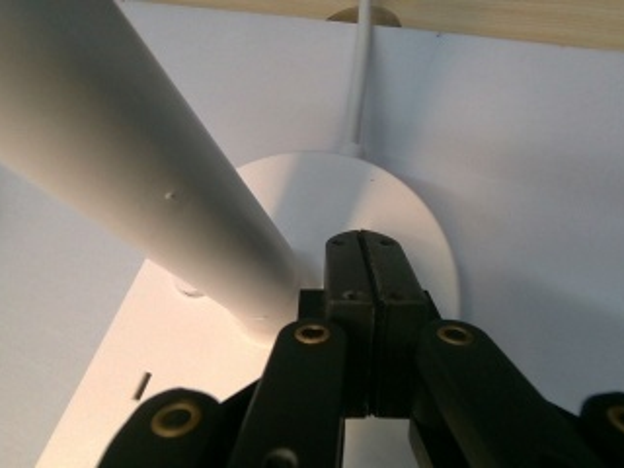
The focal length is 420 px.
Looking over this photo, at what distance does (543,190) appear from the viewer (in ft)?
0.464

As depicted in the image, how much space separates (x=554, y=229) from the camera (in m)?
0.136

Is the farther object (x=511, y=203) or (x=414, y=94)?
(x=414, y=94)

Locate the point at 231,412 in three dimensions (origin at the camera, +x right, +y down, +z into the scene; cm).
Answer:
(-1.2, 2.5, 6.0)

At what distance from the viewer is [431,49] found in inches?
6.96

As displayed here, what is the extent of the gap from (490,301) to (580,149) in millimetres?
63

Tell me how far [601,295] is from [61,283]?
200 millimetres

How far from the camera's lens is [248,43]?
208mm

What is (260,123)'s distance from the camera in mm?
185

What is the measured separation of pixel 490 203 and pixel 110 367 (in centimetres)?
13.1

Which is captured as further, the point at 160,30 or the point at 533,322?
the point at 160,30

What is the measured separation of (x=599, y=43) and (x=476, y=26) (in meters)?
0.047

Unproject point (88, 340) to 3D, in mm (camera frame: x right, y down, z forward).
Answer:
(-87, 41, 164)

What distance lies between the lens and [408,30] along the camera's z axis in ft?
0.606

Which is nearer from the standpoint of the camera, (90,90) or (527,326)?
(90,90)

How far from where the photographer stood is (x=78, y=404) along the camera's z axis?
0.396 feet

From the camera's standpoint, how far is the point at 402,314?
0.235 ft

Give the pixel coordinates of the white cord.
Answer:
(355, 73)
